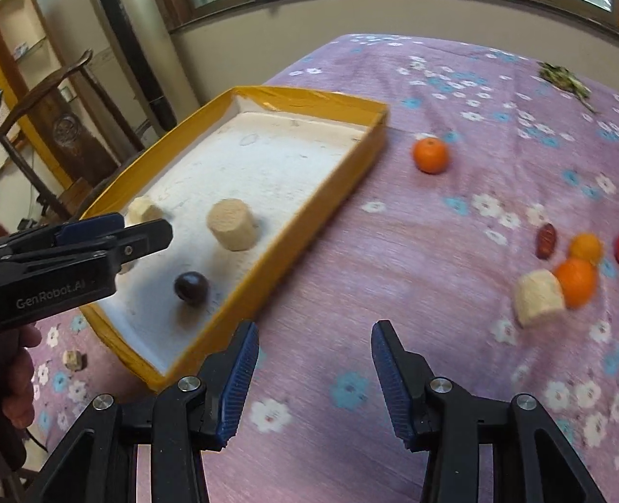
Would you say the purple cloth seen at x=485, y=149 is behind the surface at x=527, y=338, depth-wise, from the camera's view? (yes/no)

Yes

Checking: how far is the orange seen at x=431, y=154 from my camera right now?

About 24.0 cm

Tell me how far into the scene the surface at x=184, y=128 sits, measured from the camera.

About 33.1 cm

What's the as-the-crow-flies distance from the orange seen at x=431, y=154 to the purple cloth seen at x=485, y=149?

About 7.5 cm

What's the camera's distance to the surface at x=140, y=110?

About 162.9 cm

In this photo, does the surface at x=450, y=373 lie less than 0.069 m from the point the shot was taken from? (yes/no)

No

